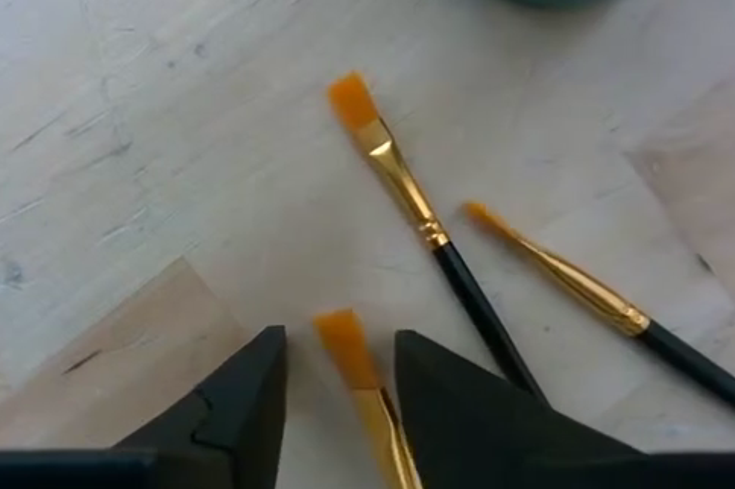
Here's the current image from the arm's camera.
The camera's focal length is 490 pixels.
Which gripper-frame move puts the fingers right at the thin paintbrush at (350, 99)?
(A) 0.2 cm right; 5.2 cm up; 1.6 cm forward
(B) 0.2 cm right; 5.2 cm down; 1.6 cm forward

(A)

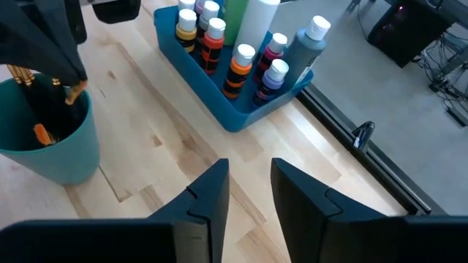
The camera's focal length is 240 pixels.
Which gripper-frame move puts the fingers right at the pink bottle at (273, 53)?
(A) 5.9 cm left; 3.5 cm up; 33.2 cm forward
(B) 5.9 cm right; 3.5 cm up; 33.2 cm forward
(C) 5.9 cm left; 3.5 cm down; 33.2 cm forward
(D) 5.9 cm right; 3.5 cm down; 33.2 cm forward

(B)

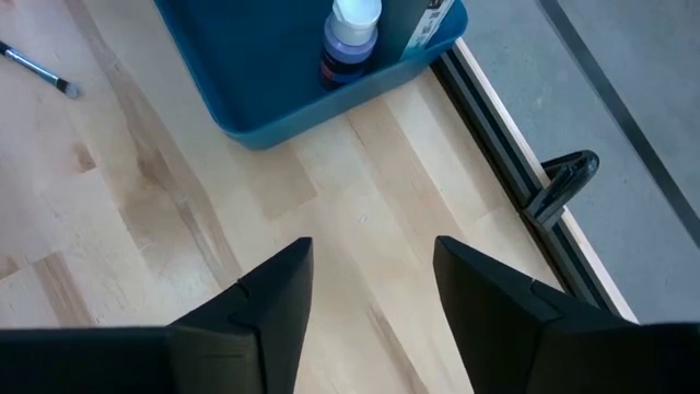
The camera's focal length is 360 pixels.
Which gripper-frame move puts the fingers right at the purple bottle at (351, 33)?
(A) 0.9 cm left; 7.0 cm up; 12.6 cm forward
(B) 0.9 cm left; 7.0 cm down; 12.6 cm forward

(A)

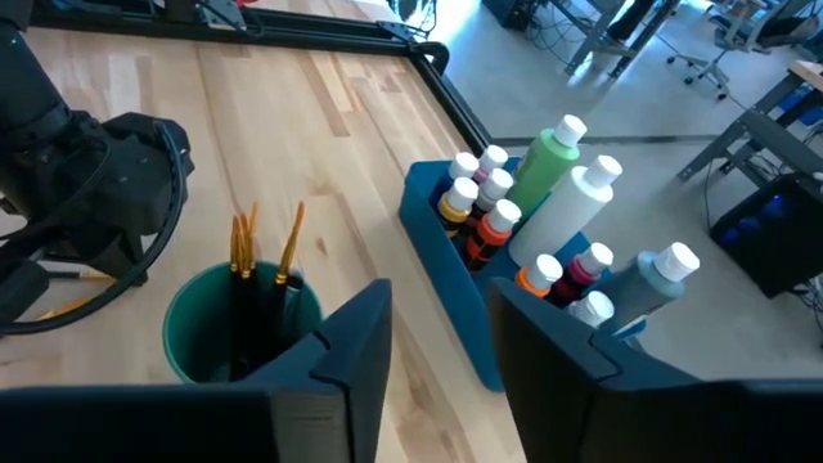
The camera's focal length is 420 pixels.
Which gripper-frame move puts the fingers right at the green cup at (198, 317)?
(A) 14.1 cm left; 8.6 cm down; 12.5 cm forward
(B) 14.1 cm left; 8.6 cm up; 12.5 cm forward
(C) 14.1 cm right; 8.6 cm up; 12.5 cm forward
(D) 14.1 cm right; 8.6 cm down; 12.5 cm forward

(A)

